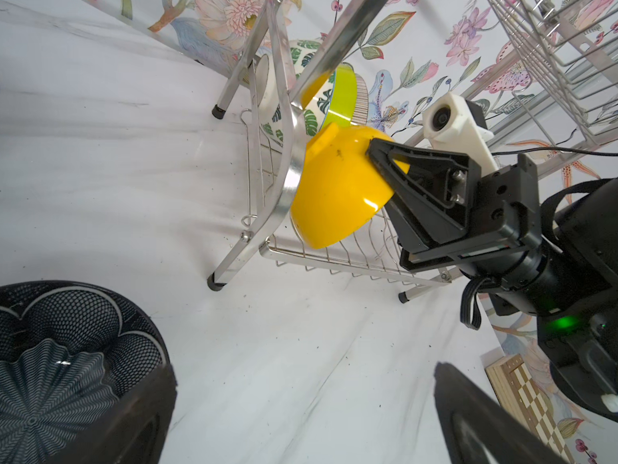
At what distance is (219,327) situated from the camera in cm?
24.2

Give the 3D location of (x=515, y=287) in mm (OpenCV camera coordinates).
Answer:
(158, 40, 209)

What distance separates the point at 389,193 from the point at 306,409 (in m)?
0.204

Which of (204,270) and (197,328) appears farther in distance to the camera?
(204,270)

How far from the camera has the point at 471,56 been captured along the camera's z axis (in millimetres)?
545

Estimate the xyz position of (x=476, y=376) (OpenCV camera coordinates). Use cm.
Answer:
(29.1, 23.4, 47.6)

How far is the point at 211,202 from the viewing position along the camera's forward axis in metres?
0.299

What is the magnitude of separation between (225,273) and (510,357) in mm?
587

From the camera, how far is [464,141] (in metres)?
0.226

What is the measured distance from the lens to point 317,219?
209mm

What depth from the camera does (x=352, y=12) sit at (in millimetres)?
157

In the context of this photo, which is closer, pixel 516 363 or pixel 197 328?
pixel 197 328

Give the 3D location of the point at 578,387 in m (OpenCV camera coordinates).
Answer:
(0.190, 0.102, 0.193)

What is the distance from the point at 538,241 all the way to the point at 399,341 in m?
0.269

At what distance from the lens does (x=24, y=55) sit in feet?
0.797

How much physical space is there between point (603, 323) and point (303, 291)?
25.0 cm

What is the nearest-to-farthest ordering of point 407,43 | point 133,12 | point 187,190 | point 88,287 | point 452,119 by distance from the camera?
point 88,287 → point 452,119 → point 187,190 → point 133,12 → point 407,43

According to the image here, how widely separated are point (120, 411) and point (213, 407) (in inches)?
6.57

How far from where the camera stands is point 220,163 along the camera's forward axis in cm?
33.1

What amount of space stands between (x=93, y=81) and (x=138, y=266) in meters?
0.198

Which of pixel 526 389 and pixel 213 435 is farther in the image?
pixel 526 389

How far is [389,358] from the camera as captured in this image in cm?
36.2

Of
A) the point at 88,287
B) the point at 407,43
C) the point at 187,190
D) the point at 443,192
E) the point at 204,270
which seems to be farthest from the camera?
the point at 407,43
